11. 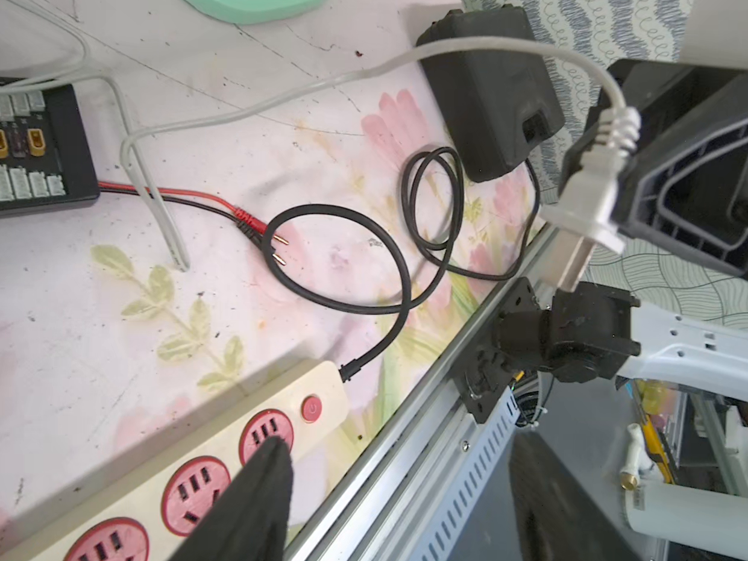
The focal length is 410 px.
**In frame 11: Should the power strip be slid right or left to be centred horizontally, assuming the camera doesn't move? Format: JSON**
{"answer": "right"}

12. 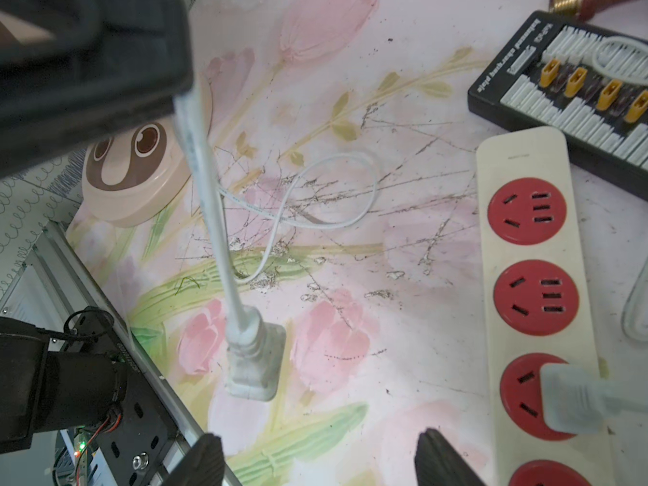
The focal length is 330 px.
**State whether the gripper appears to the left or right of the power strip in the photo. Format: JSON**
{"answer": "left"}

